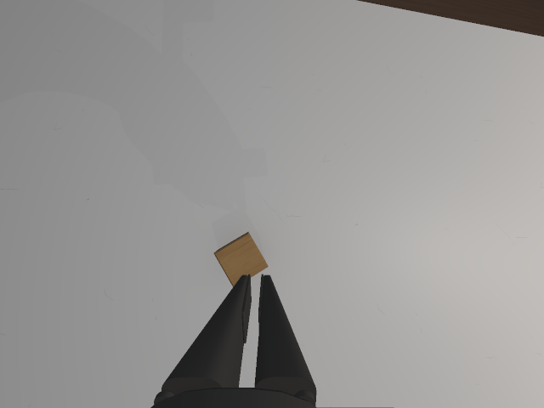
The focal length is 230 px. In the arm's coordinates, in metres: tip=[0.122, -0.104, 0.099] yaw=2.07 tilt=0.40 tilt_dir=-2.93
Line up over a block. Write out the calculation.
Block: at (240, 258)
Going straight down, the gripper lands at: (253, 271)
Gap right in the image ≈ -0.009 m
Gap up in the image ≈ 0.010 m
Image right, in the arm's axes = (cos(yaw), sin(yaw)) = (cos(2.07), sin(2.07)) = (-0.479, 0.878)
Image up, in the arm's axes = (-sin(yaw), cos(yaw)) = (-0.878, -0.479)
Move = gap right × image right + gap up × image up = -0.009 × (-0.479, 0.878) + 0.010 × (-0.878, -0.479) = (-0.004, -0.013) m
New position = tip + move = (0.122, -0.104) + (-0.004, -0.013) = (0.118, -0.117) m
Distance to move = √((-0.004)² + (-0.013)²) = 0.014 m
Lined up already (within 0.02 m)? 0.014 < 0.02, so yes
